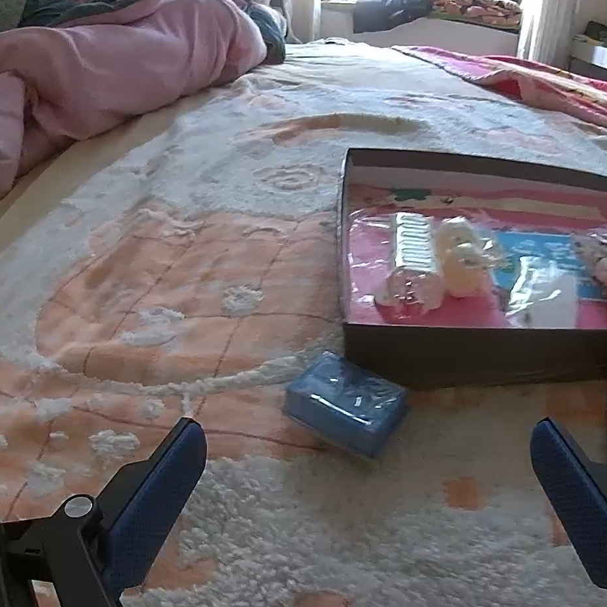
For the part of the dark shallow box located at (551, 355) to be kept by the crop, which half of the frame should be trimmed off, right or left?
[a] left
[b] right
a
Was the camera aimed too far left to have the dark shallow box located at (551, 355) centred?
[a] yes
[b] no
a
